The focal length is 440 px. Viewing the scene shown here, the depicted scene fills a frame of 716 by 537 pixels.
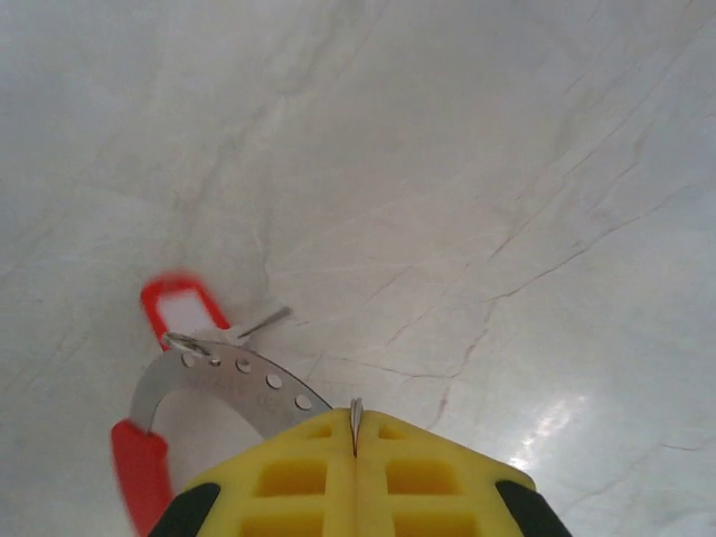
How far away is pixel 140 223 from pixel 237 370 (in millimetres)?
78

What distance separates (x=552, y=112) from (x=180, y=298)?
17.0cm

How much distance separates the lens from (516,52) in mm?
191

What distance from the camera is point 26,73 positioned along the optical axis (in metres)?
0.171

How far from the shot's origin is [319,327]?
167 mm

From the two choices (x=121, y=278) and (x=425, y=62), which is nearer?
(x=121, y=278)

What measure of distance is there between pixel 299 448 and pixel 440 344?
0.106 m

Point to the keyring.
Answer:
(241, 380)

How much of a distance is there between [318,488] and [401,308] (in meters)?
0.104

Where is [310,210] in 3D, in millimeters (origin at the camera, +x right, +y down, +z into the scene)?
(-16, -23, 173)

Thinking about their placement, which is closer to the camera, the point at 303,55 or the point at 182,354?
the point at 182,354

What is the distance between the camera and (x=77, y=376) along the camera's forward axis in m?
0.158

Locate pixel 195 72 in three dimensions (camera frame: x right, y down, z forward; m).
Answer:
(-0.063, -0.080, 0.177)

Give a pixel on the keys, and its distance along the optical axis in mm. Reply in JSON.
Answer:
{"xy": [179, 308], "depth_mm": 157}

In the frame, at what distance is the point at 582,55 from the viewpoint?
0.634 ft

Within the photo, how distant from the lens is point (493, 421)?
16.8 centimetres

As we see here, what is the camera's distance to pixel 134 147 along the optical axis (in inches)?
6.72

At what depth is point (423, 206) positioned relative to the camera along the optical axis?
17.7 centimetres
